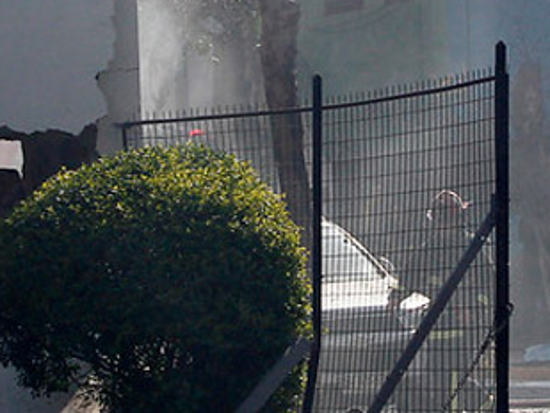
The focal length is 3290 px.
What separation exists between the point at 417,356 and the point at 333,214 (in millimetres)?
1037

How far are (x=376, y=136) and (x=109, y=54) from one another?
3.83 m

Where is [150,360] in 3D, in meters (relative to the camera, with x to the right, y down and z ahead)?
(-0.66, 0.82, 17.54)

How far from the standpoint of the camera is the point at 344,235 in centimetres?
1937

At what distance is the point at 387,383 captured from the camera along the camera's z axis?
15.8 meters

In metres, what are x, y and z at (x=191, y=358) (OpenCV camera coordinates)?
(-0.45, 0.82, 17.63)

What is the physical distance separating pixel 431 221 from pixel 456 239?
167 millimetres

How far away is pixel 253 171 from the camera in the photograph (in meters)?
18.8

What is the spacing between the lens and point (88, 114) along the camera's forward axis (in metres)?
21.3

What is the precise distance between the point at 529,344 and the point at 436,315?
32.8 meters

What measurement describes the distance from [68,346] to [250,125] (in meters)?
3.47

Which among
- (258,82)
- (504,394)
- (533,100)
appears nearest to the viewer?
(504,394)

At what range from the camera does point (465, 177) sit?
671 inches

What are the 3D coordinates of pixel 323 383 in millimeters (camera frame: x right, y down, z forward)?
(274, 1008, 18703)

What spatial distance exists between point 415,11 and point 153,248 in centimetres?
4156

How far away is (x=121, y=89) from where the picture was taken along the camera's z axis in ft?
70.9

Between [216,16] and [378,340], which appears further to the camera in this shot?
[216,16]

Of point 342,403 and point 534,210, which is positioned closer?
point 342,403

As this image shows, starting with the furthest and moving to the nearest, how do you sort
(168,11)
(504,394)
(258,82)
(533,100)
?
(258,82), (533,100), (168,11), (504,394)

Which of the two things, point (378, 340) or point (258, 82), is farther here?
point (258, 82)

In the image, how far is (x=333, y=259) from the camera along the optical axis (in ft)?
66.0

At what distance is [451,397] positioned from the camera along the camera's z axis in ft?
56.3

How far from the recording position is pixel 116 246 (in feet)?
56.5
